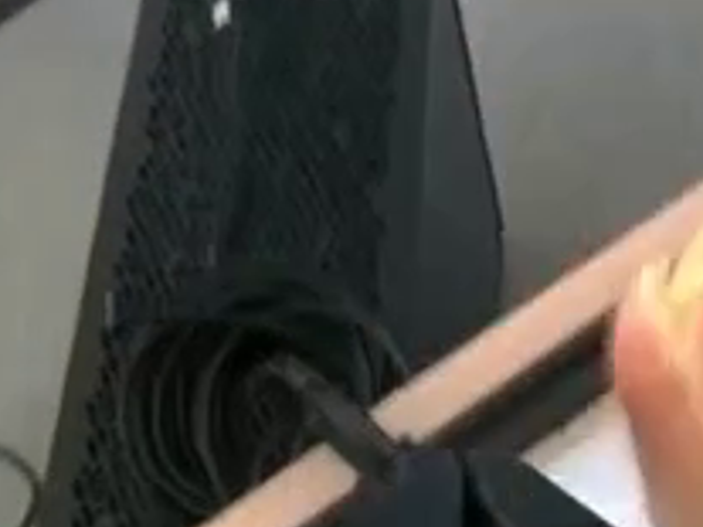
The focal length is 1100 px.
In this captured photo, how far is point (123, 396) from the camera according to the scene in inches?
28.29

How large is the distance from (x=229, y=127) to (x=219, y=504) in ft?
0.942

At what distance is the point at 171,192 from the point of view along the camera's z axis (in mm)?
802

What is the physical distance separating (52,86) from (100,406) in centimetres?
103.7

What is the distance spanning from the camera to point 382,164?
772mm

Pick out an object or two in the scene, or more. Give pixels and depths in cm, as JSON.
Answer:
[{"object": "black box", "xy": [280, 198], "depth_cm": 77.8}]

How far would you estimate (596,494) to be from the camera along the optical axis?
14.81 inches

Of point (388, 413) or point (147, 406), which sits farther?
point (147, 406)

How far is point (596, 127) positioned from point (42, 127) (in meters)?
0.802

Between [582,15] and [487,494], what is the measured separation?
4.775 feet

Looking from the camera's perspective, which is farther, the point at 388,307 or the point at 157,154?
the point at 157,154

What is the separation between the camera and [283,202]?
0.776 meters

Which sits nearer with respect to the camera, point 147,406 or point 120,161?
point 147,406

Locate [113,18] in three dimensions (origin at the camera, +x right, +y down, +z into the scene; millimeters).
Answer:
(-363, -372, 1696)

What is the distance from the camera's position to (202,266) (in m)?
0.765

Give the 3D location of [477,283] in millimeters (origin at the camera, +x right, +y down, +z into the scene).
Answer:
(117, 20, 1030)

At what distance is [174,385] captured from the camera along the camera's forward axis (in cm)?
71.0

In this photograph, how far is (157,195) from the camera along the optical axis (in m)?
0.803
